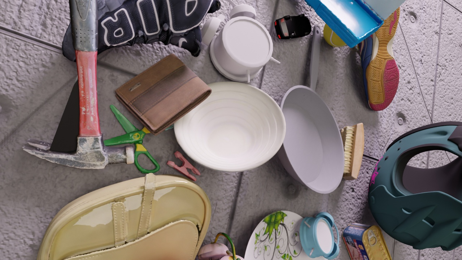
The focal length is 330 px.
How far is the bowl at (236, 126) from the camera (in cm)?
54.1
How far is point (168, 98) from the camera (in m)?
0.51
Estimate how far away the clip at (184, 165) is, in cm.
54.5
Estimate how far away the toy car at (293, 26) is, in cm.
65.7
